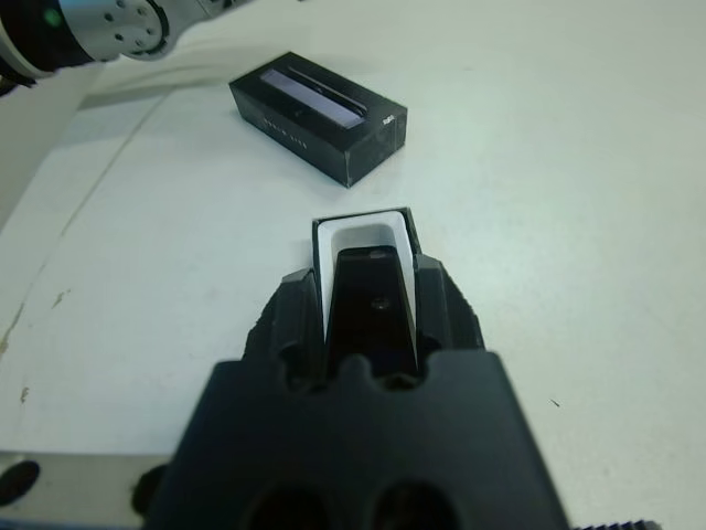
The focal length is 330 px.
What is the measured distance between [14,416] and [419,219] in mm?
218

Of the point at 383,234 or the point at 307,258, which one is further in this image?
the point at 307,258

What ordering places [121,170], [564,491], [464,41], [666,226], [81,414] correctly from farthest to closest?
[464,41] → [121,170] → [666,226] → [81,414] → [564,491]

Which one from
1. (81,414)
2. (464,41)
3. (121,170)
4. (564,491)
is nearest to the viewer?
(564,491)

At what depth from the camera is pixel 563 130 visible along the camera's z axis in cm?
21.9

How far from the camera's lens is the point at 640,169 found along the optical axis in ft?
0.651

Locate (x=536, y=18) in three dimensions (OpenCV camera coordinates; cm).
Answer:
(16.0, -24.6, 29.8)

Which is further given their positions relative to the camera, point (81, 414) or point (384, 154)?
point (384, 154)

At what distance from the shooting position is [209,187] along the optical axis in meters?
0.209

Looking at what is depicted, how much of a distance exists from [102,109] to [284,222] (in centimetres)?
20.8

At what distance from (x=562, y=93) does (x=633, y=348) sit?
196 mm

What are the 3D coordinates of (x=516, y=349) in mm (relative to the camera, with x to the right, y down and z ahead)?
(69, 30, 148)

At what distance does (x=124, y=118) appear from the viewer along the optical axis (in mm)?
252

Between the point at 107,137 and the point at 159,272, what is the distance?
14.5cm

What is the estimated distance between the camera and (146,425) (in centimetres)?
13.8

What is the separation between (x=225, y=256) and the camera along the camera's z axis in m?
0.180

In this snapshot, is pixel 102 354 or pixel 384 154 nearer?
pixel 102 354

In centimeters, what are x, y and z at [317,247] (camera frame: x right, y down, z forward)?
(-2.1, -1.6, 14.8)

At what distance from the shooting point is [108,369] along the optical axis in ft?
0.496

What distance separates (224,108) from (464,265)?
0.218 m

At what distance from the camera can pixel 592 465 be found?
0.406ft

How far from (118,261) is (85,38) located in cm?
16.0

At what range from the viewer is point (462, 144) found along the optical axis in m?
0.217
